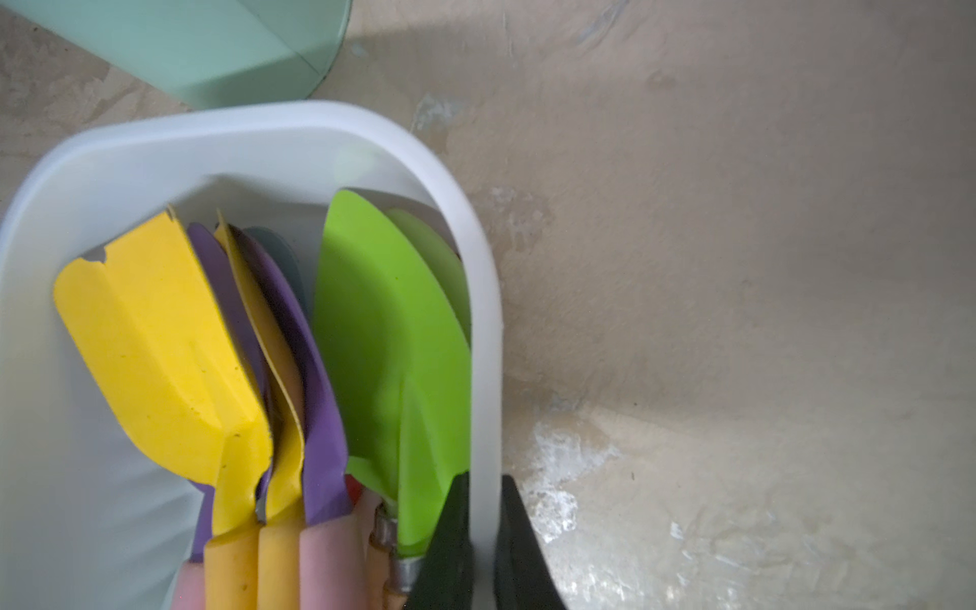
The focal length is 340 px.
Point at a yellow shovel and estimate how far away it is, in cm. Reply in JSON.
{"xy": [137, 306], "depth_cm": 11.7}
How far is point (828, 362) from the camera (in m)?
0.117
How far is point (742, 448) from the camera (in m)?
0.122
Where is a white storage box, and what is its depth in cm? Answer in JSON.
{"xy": [96, 513], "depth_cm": 12.9}
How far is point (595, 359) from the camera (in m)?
0.132
